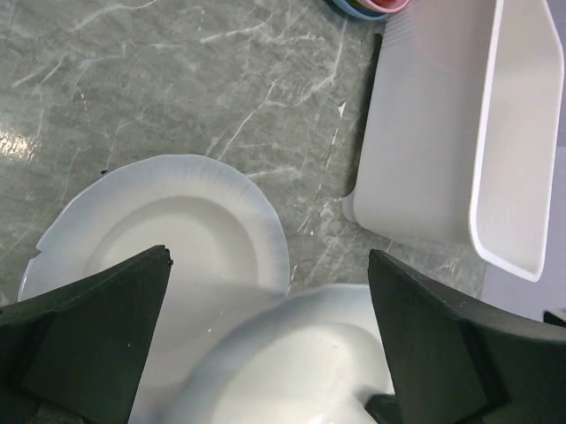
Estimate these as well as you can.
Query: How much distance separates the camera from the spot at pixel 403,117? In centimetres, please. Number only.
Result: 39.0
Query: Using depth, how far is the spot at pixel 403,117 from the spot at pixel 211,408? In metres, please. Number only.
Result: 0.345
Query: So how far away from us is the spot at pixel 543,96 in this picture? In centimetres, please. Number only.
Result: 51.1
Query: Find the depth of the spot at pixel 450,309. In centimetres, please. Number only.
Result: 8.2
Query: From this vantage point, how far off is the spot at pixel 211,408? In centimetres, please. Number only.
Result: 18.8
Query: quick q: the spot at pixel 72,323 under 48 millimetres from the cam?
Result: no
